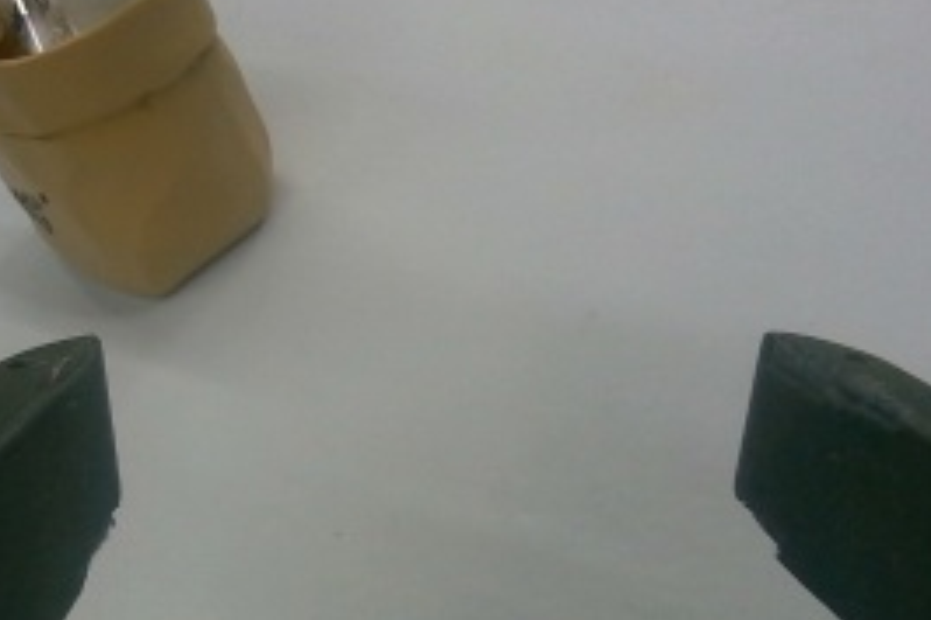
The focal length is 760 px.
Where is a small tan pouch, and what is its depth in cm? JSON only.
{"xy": [120, 127], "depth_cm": 18.2}
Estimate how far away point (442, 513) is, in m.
0.165
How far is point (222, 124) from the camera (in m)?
0.202
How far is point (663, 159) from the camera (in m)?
0.220
